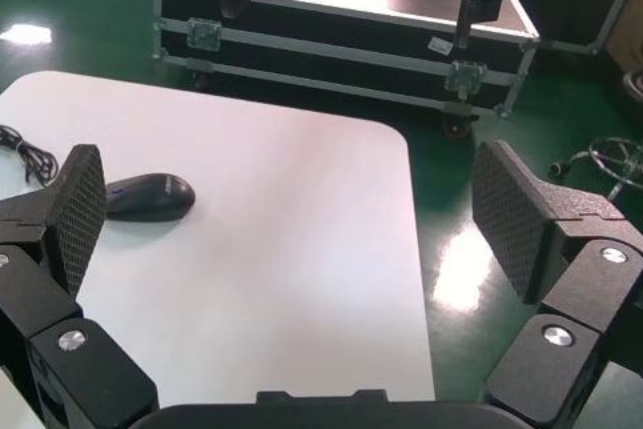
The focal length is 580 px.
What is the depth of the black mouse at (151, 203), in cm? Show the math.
Physical size ≈ 5.2 cm
Opposite edges: (151, 175), (151, 221)
Size in the image = 221 - 175 = 46 px
Distance = focal length · physical size / size in the image = 580 · 5.2 / 46 = 65.6 cm
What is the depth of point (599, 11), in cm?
252.3
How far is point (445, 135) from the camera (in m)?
2.19
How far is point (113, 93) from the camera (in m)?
0.86
